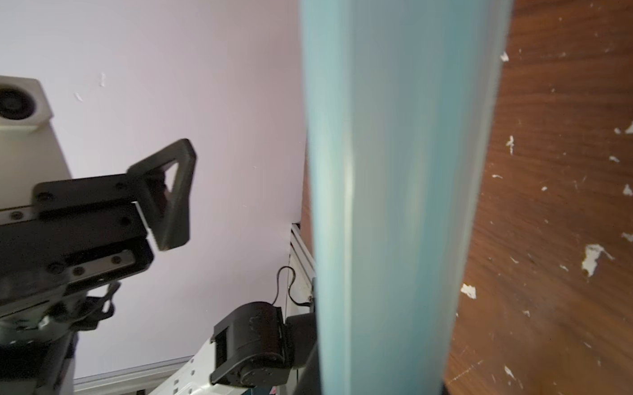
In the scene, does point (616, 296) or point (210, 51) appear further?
point (210, 51)

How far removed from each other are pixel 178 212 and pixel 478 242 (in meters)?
0.20

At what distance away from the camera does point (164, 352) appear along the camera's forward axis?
28.60 inches

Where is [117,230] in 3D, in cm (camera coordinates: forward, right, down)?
(23.6, -14.0, 2.1)

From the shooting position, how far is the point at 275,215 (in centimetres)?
70.2

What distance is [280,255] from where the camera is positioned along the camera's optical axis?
0.74 m

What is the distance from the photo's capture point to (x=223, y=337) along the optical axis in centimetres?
41.2

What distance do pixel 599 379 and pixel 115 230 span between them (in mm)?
294

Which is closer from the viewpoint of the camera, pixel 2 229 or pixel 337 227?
pixel 337 227

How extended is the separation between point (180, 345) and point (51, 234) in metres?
0.61

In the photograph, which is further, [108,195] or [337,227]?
[108,195]

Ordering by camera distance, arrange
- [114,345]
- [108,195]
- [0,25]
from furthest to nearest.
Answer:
[114,345]
[0,25]
[108,195]

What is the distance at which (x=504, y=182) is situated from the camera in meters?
0.16

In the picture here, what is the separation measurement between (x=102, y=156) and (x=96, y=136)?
0.111ft

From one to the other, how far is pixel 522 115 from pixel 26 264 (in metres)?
0.29

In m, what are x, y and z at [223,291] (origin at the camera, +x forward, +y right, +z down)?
(0.725, -0.204, 0.197)

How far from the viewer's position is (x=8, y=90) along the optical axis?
228mm

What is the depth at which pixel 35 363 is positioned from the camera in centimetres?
27.6

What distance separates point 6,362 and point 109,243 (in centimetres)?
13.6

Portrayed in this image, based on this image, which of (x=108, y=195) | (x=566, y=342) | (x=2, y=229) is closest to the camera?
(x=566, y=342)

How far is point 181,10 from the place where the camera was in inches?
21.50

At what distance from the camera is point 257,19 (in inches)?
22.56

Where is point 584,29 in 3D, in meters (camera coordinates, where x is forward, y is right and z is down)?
(0.119, 0.122, -0.071)
